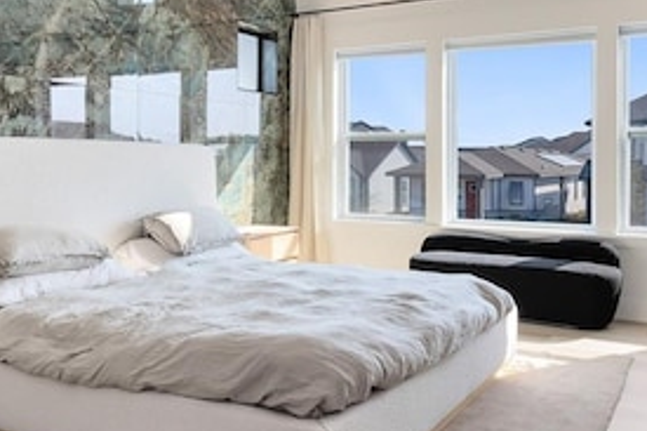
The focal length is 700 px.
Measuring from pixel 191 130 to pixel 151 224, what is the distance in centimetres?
116

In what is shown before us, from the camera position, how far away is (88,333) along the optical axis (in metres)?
2.83

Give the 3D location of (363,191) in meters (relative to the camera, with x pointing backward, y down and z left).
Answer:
(-6.41, -0.23, -0.37)

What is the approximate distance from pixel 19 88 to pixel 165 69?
1.22 m

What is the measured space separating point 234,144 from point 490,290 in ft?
9.17

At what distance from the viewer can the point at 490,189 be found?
582cm

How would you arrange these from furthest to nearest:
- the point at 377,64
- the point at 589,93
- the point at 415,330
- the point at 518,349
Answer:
1. the point at 377,64
2. the point at 589,93
3. the point at 518,349
4. the point at 415,330

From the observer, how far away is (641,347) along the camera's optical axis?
14.6ft

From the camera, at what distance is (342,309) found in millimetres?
3020

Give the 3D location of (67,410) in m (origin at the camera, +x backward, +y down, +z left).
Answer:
(-2.79, 0.75, 0.99)

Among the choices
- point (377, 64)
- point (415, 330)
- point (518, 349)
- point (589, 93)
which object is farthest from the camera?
point (377, 64)

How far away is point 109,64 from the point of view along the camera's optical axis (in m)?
4.61

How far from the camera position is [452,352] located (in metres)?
3.08

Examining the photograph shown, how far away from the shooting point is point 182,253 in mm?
4326

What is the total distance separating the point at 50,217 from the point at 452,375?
7.68 ft

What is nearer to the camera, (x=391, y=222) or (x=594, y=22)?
(x=594, y=22)

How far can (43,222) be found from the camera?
3861 mm

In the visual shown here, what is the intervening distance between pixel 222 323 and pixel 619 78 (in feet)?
12.4

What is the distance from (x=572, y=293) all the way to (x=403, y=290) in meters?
1.85

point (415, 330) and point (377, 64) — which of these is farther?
point (377, 64)

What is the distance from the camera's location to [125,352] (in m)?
2.66

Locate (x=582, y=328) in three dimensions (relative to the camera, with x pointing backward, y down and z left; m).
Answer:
(-4.82, 0.76, -1.77)
